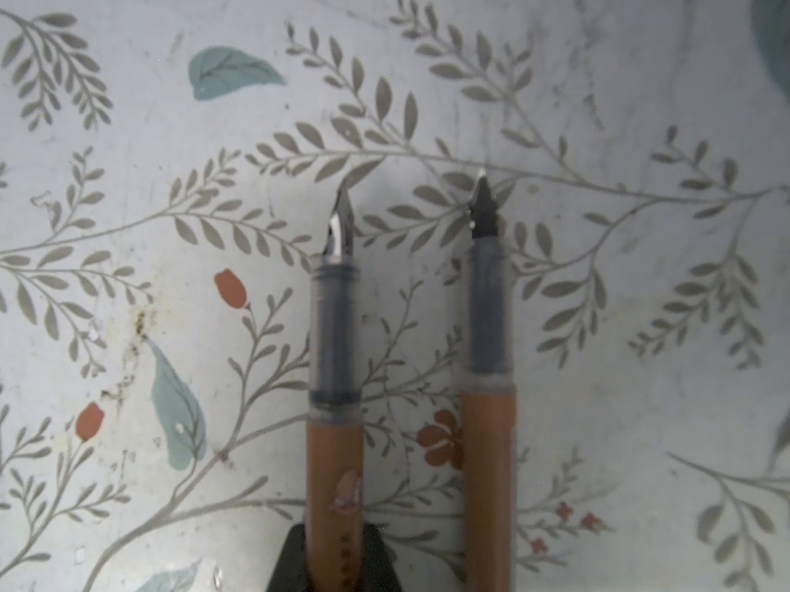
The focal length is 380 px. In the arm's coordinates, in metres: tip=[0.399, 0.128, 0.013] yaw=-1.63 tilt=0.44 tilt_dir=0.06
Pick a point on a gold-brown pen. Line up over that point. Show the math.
Gold-brown pen: pixel (489, 405)
Going straight down, the gripper lands at: (341, 549)
Gap right in the picture: about 0.031 m
Gap up in the picture: about 0.037 m
Picture right, in the arm's axes = (cos(yaw), sin(yaw)) = (cos(-1.63), sin(-1.63)) = (-0.059, -0.998)
Picture up, in the arm's axes = (-sin(yaw), cos(yaw)) = (0.998, -0.059)
Move = gap right * picture right + gap up * picture up = 0.031 * (-0.059, -0.998) + 0.037 * (0.998, -0.059) = (0.035, -0.033) m
Goal = tip + move = (0.399, 0.128) + (0.035, -0.033) = (0.434, 0.095) m
Length of the move = sqrt(0.035^2 + (-0.033)^2) = 0.048 m
Lined up already (within 0.02 m)? 0.048 >= 0.02, so no
